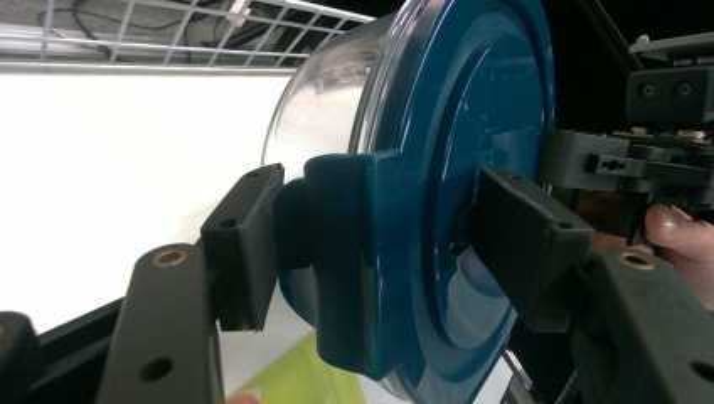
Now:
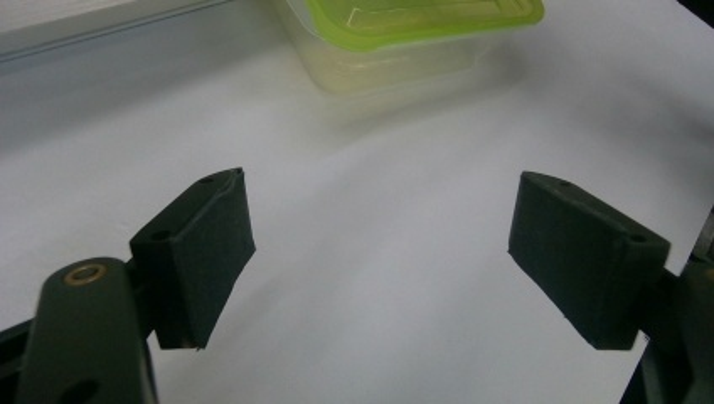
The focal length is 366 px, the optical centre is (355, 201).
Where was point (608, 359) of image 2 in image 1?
out of view
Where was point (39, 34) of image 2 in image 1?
out of view
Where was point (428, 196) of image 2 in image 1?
out of view
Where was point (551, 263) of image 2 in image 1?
on the gripper
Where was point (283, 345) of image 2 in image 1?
out of view
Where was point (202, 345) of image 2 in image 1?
on the gripper
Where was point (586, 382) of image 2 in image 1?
out of view
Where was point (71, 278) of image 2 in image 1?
on the gripper
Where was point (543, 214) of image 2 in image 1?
on the gripper
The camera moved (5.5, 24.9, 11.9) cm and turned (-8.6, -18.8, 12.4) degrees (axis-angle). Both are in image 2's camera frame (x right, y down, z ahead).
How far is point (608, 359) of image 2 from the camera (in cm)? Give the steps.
Match in image 1: out of view, so can't triangulate
Depth ≈ 17.9 cm
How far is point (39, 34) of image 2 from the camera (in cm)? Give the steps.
Match in image 1: out of view, so can't triangulate
Depth ≈ 15.8 cm
